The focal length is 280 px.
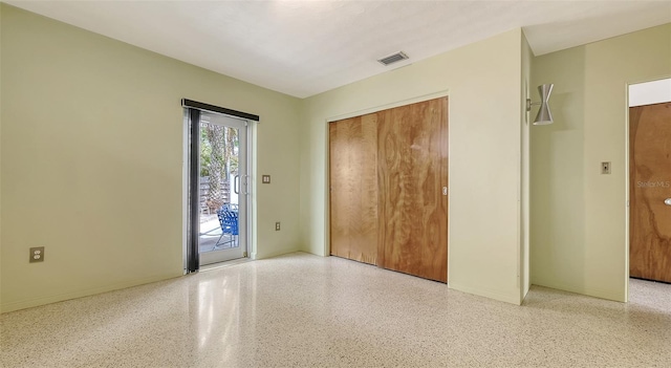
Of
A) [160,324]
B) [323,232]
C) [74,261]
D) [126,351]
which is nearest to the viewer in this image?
[126,351]

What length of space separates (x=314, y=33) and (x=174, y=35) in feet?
4.30

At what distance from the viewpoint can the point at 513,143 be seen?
250cm

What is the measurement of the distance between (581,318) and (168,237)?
3938mm

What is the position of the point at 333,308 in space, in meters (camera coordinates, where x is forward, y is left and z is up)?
(2.38, 0.01, -1.06)

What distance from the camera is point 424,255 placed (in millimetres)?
3178

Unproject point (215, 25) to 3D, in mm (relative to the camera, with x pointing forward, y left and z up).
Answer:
(2434, 1047, 1381)

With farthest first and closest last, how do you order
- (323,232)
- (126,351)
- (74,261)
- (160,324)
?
(323,232) > (74,261) > (160,324) > (126,351)

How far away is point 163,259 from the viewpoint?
10.0 ft

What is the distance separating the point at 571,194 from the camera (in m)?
2.79

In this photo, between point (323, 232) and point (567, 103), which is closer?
point (567, 103)

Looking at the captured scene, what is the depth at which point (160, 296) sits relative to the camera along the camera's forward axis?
8.57 ft

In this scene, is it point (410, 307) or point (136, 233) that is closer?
point (410, 307)

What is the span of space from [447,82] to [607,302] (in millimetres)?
2537

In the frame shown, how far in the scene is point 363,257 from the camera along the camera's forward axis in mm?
3816

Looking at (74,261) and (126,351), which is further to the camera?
(74,261)

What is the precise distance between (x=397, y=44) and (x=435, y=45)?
1.25 feet

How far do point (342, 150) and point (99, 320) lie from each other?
3124 mm

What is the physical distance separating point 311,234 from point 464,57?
309cm

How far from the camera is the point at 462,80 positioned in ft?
9.23

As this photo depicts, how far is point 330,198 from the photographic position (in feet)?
13.9

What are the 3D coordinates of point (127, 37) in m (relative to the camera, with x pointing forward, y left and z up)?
(2.68, 2.00, 1.41)

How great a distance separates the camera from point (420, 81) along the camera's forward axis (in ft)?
10.3
